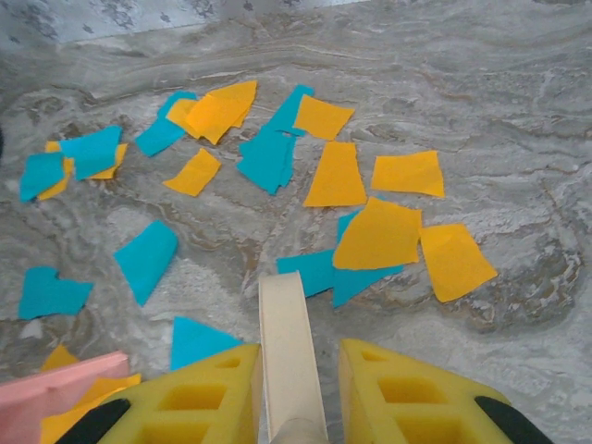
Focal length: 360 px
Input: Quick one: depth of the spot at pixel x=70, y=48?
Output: 51.1 cm
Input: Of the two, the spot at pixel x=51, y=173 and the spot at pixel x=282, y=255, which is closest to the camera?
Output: the spot at pixel x=282, y=255
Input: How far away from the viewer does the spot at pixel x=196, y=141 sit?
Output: 38.7 cm
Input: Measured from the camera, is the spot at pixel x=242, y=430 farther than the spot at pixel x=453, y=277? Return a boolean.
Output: false
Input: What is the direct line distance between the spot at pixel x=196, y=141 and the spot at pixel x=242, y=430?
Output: 35.9 cm
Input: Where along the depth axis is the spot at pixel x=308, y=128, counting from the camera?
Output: 37.1 cm
